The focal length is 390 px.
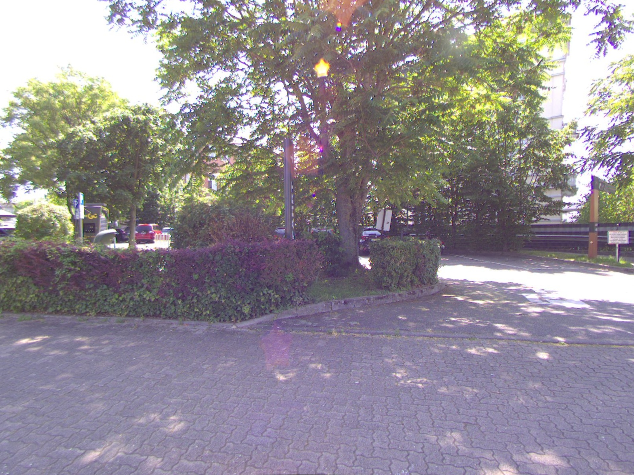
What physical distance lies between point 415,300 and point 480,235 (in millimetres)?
15692

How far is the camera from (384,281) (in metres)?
7.92

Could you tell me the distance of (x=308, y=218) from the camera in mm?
28045

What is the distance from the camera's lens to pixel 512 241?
2013 cm

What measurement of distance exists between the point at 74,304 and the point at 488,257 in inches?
612

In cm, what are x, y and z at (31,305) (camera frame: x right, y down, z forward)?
(-453, 104, 605)

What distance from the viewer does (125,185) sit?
2161 centimetres

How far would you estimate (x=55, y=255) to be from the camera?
18.8 ft

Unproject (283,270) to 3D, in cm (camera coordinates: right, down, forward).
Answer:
(-53, 49, 601)

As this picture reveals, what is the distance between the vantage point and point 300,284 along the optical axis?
6486 millimetres

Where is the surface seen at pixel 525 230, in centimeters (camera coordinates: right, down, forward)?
(1026, -32, 1955)

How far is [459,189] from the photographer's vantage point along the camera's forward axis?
809 inches

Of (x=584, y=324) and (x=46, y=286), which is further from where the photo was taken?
(x=46, y=286)

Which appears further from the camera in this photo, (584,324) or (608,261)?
(608,261)

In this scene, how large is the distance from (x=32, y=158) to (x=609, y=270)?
2533 cm

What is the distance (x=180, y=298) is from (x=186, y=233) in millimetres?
1105

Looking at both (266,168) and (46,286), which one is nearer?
(46,286)

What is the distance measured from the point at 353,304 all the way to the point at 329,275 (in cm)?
272

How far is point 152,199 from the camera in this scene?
4242 cm

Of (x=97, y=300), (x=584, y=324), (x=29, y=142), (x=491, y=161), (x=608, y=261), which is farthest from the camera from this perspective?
(x=29, y=142)

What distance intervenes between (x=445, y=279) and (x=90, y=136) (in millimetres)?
18738

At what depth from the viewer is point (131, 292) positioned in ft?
18.7

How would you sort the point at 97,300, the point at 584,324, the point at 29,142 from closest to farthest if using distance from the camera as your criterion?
the point at 584,324
the point at 97,300
the point at 29,142
